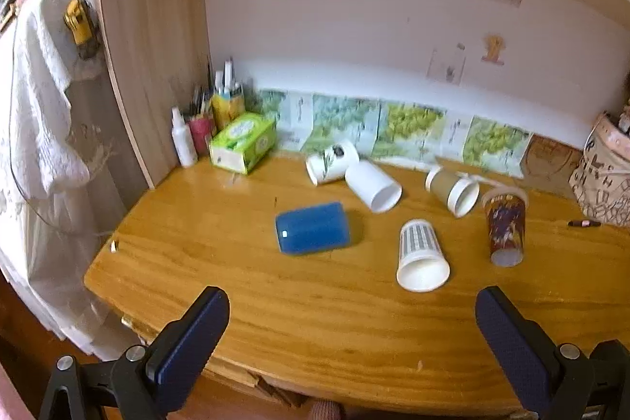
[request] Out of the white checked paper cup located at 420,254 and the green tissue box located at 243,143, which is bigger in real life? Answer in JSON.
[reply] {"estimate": "green tissue box"}
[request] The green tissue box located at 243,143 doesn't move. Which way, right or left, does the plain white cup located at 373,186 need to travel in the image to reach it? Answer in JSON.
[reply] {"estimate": "left"}
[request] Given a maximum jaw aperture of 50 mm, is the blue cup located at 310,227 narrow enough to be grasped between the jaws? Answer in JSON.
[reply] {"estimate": false}
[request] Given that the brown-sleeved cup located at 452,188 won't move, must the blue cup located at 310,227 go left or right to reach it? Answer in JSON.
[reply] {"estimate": "right"}
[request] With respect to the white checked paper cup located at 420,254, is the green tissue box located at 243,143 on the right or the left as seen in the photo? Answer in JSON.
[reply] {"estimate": "left"}
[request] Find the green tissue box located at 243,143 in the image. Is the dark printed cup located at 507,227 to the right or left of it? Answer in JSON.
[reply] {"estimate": "right"}
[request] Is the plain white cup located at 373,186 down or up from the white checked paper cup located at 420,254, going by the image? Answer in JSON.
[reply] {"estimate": "up"}
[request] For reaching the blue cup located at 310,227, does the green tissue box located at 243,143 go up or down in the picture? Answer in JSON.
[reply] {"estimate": "down"}
